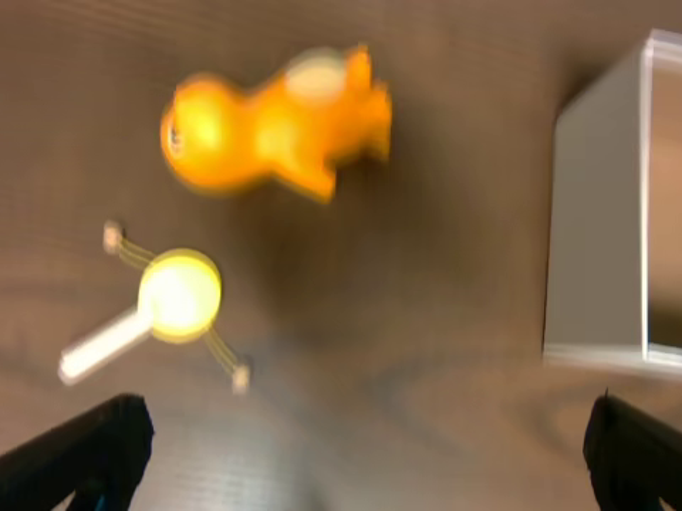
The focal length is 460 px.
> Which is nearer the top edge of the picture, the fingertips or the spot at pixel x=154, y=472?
the fingertips
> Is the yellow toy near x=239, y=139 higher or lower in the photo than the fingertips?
higher
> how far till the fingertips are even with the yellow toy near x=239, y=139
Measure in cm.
19.7 centimeters
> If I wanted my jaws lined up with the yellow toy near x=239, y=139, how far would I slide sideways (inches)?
2.7 inches left
